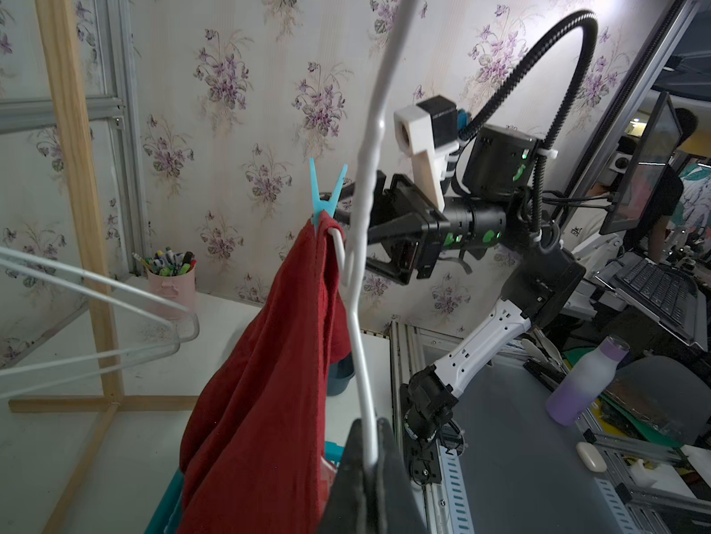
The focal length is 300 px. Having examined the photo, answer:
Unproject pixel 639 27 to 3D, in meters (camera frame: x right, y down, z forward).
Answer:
(0.555, -0.437, 0.546)

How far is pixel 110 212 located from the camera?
0.749 metres

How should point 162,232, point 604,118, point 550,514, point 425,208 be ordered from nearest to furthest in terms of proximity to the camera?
1. point 425,208
2. point 550,514
3. point 604,118
4. point 162,232

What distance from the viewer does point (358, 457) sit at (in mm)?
77

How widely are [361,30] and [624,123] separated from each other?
1.906ft

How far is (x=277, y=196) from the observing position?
769 millimetres

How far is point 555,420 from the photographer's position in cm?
74.5

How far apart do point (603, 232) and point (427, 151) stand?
49.8 cm

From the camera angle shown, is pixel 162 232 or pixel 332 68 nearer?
pixel 332 68

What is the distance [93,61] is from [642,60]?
3.550 ft

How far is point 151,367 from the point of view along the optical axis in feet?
2.037

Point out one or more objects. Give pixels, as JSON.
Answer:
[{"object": "white wire hanger", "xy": [363, 370]}]

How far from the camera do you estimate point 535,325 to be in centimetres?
52.6

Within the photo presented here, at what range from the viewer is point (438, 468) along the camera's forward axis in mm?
576

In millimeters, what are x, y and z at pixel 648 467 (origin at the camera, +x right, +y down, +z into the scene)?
(721, 461, 697)

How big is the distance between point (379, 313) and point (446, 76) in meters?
0.602

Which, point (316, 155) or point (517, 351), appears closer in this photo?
point (316, 155)

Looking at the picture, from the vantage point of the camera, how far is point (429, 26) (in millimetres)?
586
